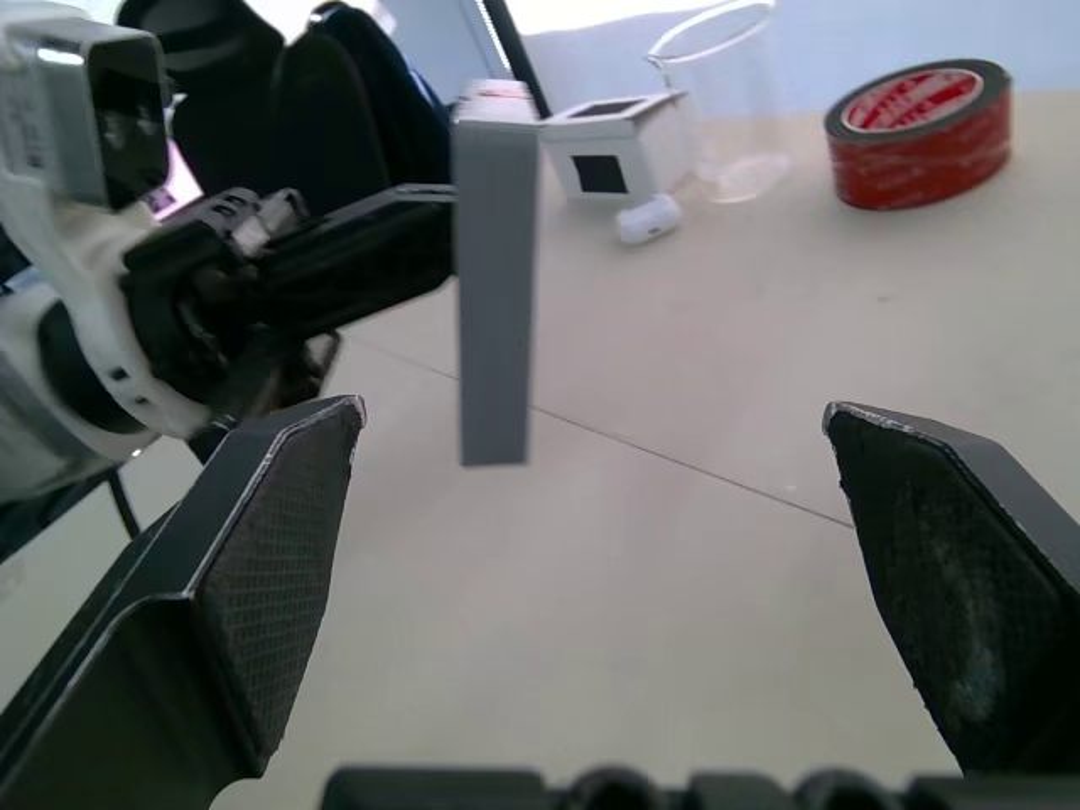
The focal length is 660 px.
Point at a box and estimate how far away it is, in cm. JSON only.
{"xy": [613, 147], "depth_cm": 57.1}
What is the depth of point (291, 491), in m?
0.08
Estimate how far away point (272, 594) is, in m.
0.07
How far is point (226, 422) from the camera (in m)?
0.15
